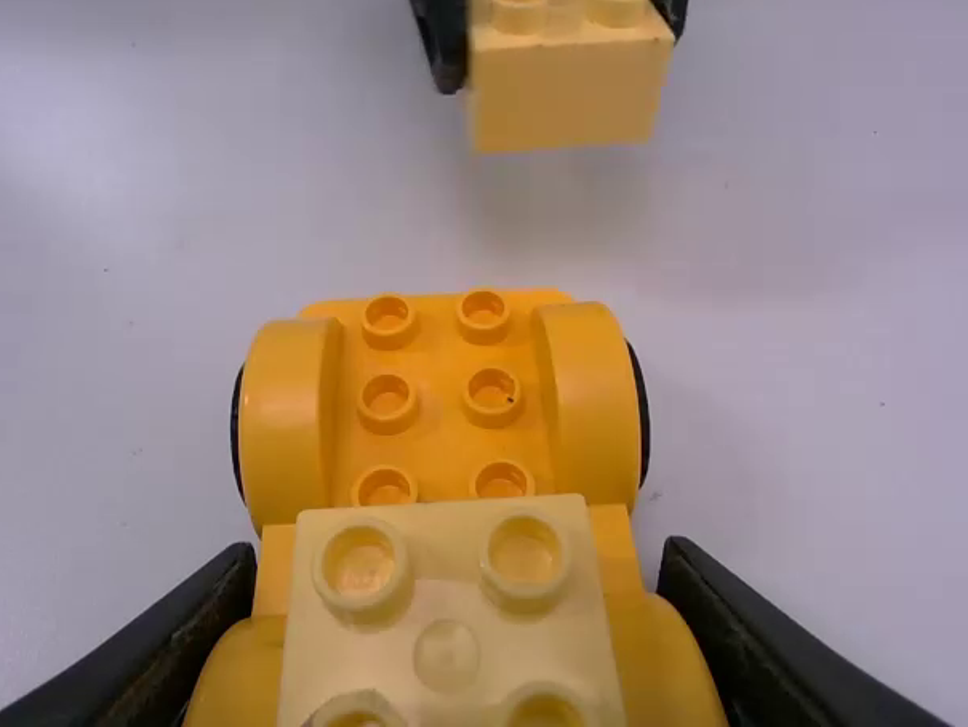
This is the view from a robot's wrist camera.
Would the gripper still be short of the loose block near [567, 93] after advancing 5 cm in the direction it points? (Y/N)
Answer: N
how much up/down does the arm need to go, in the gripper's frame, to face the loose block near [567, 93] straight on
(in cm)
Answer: 7 cm up
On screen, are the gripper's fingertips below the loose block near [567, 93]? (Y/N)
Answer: Y
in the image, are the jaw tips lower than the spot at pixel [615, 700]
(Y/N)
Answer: N
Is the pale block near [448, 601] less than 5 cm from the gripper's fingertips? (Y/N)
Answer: Y
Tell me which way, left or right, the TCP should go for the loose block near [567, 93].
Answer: right
